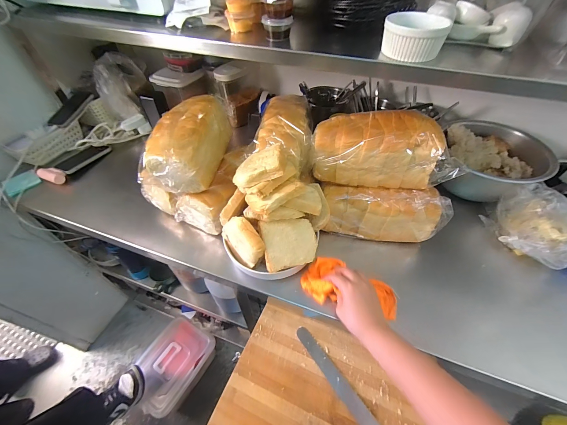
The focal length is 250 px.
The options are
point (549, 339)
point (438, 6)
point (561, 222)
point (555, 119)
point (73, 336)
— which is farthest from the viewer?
point (73, 336)

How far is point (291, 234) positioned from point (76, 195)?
0.679m

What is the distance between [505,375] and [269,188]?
2.542ft

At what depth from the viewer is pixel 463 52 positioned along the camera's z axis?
17.71 inches

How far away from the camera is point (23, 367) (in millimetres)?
1151

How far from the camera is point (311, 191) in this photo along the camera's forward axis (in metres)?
0.500

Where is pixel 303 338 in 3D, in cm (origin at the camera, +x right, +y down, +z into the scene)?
(4.2, 25.8, 52.1)

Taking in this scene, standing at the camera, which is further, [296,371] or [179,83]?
[179,83]

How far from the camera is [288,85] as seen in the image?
2.784 feet

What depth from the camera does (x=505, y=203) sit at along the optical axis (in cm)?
55.5

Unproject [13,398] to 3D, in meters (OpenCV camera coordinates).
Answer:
(-1.191, 0.820, 1.120)

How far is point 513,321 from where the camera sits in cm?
63.0

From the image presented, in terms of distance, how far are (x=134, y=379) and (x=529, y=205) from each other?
1.270m

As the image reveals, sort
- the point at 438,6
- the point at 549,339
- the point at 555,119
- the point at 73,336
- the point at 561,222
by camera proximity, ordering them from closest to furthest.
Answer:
1. the point at 438,6
2. the point at 561,222
3. the point at 549,339
4. the point at 555,119
5. the point at 73,336

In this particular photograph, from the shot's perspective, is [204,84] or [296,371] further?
[204,84]

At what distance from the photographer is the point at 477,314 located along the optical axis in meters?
0.688

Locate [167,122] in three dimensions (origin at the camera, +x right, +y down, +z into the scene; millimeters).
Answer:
(-217, -169, 475)

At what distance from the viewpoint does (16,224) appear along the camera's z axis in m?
0.795

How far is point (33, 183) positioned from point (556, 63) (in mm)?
1124

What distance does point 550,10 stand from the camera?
0.382m

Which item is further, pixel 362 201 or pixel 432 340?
pixel 432 340

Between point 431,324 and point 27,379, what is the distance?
173.1 centimetres

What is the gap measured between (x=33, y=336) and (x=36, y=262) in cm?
64.5
